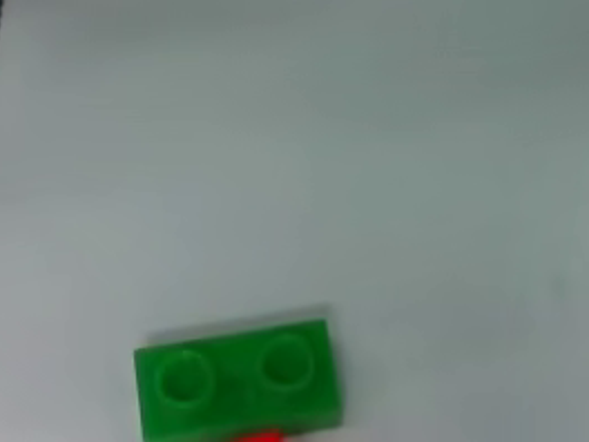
Find the distance between the spot at pixel [221, 36] and the camera. Answer in inches.
Approx. 10.2 inches
Can you estimate how far the spot at pixel [373, 190] is from the spot at pixel [177, 50] (inches)?
Approx. 1.9 inches
Measure how far the spot at pixel [181, 235] and the spot at pixel [221, 36] are from each other. Answer in inches.
Approx. 1.7 inches
How long would a straight line from the spot at pixel [549, 14] to the spot at pixel [163, 72] be (inches)?
Approx. 3.0 inches
